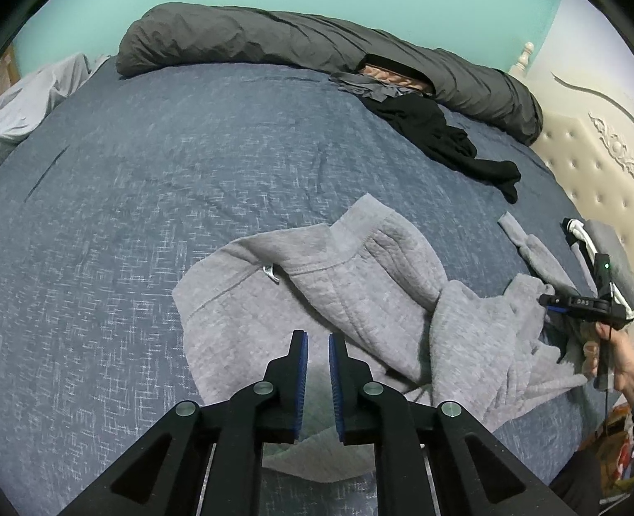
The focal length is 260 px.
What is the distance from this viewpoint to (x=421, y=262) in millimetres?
255

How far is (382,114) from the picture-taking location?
56.0cm

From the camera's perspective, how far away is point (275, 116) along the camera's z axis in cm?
44.4

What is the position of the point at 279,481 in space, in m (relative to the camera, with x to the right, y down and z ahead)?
(-0.032, 0.188, 0.153)

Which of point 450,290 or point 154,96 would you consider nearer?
point 450,290

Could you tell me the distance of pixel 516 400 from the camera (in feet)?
0.495

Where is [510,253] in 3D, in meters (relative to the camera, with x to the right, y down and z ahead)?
(0.379, -0.014, 0.396)

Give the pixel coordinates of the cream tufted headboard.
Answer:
(586, 166)

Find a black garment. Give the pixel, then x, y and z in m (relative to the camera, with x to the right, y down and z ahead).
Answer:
[432, 133], at (0.280, -0.307, 0.524)

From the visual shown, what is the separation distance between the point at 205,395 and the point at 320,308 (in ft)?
0.414

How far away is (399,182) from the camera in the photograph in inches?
15.99

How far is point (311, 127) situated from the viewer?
44.4cm

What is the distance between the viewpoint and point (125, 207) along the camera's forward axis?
0.854ft

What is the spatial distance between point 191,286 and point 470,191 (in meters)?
0.547

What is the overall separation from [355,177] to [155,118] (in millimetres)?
420

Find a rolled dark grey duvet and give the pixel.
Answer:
[295, 37]

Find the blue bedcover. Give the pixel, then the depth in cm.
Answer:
(150, 174), 30.0 cm

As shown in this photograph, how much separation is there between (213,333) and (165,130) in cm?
39.3

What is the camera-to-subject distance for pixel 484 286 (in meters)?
0.331

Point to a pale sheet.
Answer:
(26, 99)

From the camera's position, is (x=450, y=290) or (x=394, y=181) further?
(x=394, y=181)

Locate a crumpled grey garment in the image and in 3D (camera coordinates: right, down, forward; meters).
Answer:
(337, 278), at (0.018, 0.018, 0.224)

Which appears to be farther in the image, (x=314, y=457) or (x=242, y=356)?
(x=242, y=356)
